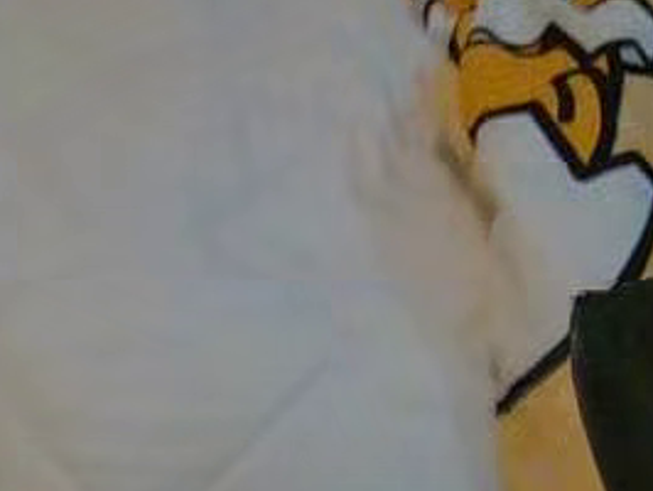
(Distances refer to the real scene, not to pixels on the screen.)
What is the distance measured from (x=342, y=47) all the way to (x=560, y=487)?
270 millimetres

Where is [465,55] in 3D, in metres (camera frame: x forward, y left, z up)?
(0.434, -0.057, 0.079)

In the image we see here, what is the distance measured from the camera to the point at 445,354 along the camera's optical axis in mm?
366

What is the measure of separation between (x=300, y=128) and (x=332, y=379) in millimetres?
149

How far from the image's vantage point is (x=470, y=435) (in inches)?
13.61

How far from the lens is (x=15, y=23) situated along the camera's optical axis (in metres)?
0.56

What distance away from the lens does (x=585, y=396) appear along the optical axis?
0.11 meters

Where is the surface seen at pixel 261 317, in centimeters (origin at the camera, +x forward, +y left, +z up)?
(37.9, 2.5, -2.8)

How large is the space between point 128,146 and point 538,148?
18.9 centimetres

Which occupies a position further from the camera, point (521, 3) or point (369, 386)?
point (521, 3)

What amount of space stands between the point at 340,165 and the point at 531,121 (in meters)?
0.09

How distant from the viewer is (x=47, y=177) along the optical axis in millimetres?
448

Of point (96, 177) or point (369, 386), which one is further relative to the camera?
point (96, 177)

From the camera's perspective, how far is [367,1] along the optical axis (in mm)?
552

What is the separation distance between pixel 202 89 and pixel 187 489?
230mm

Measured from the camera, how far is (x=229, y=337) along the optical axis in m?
0.37

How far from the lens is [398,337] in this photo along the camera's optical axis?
0.37m

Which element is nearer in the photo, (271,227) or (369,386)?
(369,386)

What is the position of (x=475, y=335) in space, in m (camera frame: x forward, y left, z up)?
(0.373, -0.052, -0.033)

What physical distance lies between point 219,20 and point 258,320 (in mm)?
231

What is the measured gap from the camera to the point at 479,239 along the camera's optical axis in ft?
1.33
